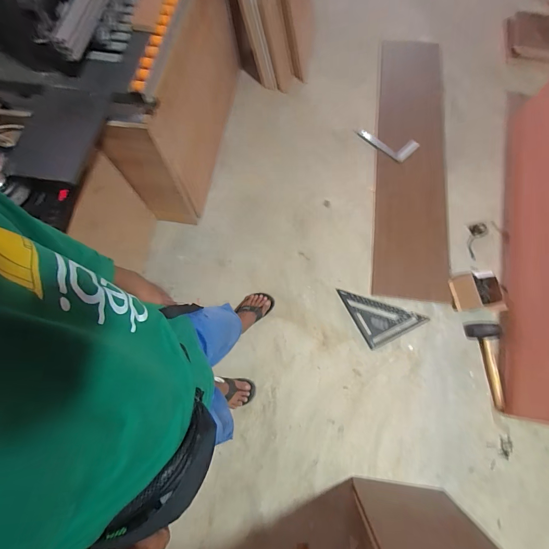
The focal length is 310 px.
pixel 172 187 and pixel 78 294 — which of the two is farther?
pixel 172 187

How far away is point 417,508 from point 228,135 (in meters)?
1.840

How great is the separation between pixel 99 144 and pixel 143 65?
0.329 m

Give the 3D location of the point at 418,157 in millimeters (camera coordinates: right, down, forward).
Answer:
(768, -629, 1679)

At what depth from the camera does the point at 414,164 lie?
1.684 m

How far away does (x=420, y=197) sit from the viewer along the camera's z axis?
1.631m

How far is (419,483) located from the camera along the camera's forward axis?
120.8 centimetres

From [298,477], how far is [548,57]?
8.964ft

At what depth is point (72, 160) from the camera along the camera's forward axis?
3.514ft

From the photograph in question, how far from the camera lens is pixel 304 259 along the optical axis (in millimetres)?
1504

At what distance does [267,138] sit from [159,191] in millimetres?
736

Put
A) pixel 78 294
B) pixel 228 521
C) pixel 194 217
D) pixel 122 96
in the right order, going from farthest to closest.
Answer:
pixel 194 217 → pixel 228 521 → pixel 122 96 → pixel 78 294

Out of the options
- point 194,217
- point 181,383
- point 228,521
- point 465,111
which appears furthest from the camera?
point 465,111

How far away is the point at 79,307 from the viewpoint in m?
0.303

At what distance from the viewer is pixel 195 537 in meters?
1.179

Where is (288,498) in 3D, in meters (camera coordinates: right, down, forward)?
(0.056, 0.874, 1.225)

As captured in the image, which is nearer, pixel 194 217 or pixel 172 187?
pixel 172 187

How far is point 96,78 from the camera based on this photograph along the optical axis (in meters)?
0.909

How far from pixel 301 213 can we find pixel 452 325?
2.862 feet

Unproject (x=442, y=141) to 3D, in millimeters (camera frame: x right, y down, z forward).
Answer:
(867, -687, 1620)

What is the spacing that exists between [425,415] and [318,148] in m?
1.415

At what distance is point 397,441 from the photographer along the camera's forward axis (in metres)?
1.271
